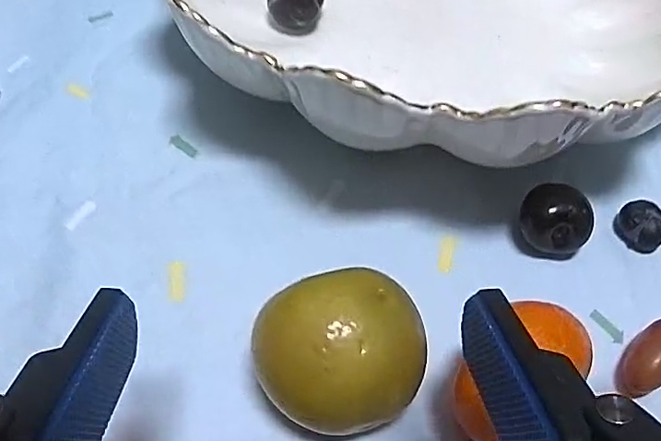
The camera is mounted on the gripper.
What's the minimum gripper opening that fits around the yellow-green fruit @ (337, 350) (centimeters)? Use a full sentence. The breadth of the yellow-green fruit @ (337, 350) is about 4.5 cm.
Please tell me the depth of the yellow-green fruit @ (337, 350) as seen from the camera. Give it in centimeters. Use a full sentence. Measured from the camera, the yellow-green fruit @ (337, 350) is 12.8 cm away.
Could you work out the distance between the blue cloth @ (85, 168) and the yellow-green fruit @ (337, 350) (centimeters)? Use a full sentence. As the crow flies, the blue cloth @ (85, 168) to the yellow-green fruit @ (337, 350) is 13.6 cm.
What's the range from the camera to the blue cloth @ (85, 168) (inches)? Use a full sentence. From the viewpoint of this photo, the blue cloth @ (85, 168) is 8.6 in away.
